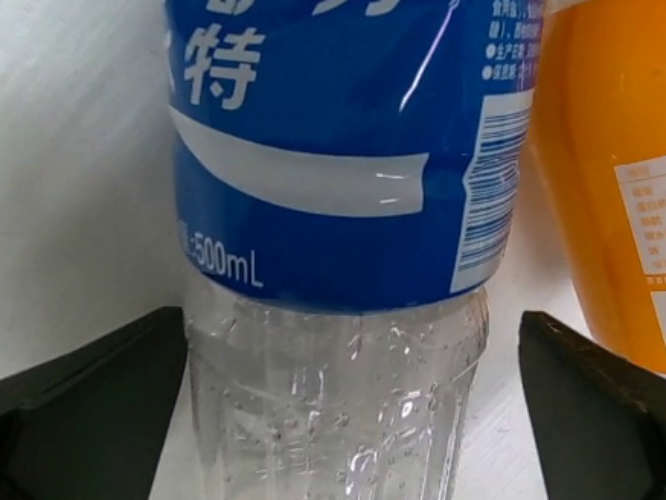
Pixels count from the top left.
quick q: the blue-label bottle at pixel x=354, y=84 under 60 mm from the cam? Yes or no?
no
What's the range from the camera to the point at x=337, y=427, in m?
0.11 m
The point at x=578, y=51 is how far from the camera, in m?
0.12 m
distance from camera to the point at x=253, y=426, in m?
0.12 m
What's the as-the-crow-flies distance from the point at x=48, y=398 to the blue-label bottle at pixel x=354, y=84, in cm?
6 cm
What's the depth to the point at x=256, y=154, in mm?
88 mm
